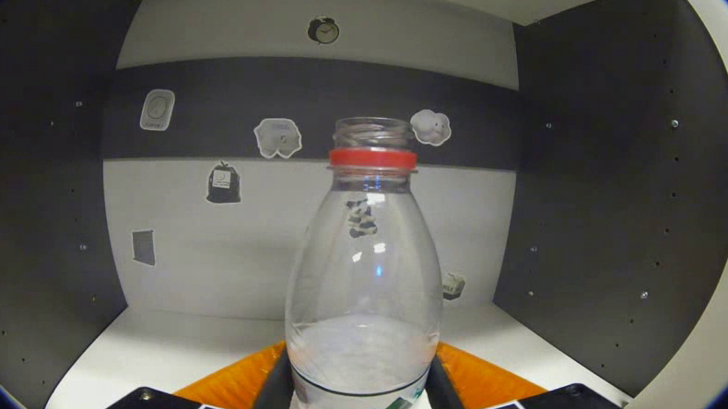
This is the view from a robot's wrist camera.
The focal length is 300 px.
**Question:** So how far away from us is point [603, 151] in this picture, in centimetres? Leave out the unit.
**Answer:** 20.6

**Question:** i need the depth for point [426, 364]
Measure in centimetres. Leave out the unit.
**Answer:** 10.6

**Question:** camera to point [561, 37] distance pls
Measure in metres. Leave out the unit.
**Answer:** 0.223

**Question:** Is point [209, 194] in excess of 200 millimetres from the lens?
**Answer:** yes

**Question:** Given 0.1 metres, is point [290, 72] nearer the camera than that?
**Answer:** no

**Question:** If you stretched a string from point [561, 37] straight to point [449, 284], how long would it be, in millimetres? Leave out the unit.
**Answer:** 374

